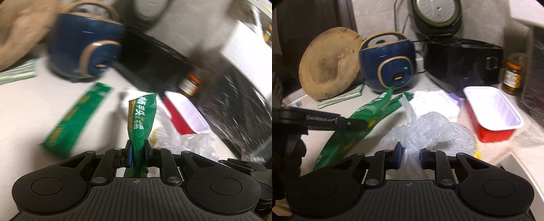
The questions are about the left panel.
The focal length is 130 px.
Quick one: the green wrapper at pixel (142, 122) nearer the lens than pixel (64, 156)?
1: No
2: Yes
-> 2
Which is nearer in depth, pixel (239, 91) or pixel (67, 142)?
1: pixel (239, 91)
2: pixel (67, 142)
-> 2
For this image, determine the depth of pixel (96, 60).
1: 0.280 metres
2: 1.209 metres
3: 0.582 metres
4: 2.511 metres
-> 1
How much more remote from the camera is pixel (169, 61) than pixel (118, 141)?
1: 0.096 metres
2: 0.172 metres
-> 1
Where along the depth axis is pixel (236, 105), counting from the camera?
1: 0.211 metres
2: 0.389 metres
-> 2
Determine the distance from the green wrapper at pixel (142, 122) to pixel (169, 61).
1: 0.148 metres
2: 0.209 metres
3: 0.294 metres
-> 3
